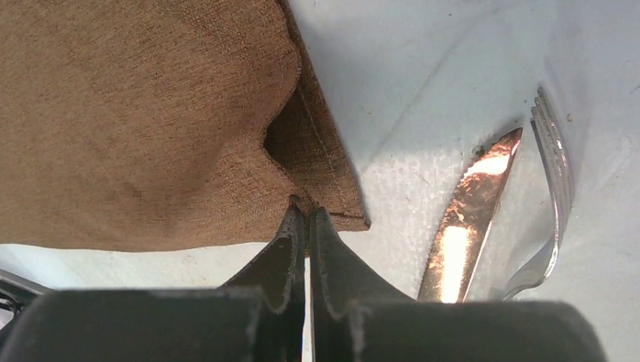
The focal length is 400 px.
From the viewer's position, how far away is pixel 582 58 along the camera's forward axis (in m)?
0.103

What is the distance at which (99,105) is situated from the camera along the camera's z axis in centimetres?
19.9

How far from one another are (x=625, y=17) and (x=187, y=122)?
0.521ft

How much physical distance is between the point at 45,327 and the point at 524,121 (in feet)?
0.410

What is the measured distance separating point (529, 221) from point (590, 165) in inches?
1.14

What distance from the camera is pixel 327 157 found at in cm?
15.8

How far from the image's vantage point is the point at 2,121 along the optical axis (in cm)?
25.0

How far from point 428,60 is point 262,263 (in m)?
0.078

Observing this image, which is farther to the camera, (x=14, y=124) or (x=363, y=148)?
(x=14, y=124)

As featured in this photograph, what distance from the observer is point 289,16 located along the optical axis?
128 mm

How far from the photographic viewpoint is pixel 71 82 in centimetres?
19.6

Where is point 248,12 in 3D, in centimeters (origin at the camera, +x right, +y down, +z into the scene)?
(-2.5, -5.7, 13.2)

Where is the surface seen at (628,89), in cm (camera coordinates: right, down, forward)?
(8.1, -2.4, 10.3)

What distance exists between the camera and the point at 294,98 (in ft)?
0.481

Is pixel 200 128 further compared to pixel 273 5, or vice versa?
pixel 200 128

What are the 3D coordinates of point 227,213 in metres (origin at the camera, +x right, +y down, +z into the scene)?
(-0.047, 0.016, 0.204)

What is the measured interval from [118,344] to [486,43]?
0.113 metres

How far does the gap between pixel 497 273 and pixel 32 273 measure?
1.682ft

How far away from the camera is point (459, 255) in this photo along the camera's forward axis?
6.45 inches

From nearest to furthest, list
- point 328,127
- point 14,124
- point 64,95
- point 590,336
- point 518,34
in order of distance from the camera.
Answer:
point 590,336, point 518,34, point 328,127, point 64,95, point 14,124

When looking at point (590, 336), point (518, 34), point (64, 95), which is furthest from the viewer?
point (64, 95)

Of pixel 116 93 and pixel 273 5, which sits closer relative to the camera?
pixel 273 5

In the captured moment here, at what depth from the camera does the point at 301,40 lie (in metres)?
0.132
